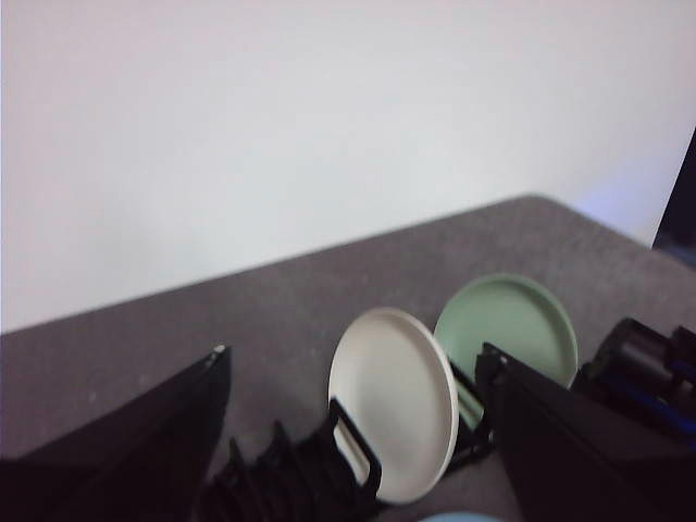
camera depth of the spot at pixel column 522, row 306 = 62.2 centimetres
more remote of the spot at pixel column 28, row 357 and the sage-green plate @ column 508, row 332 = the spot at pixel column 28, row 357
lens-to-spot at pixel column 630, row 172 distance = 145.0 centimetres
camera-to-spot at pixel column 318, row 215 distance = 96.6 centimetres
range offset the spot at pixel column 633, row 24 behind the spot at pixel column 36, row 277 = 39.6 centimetres
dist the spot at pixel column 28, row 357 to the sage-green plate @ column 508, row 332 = 68.3 centimetres
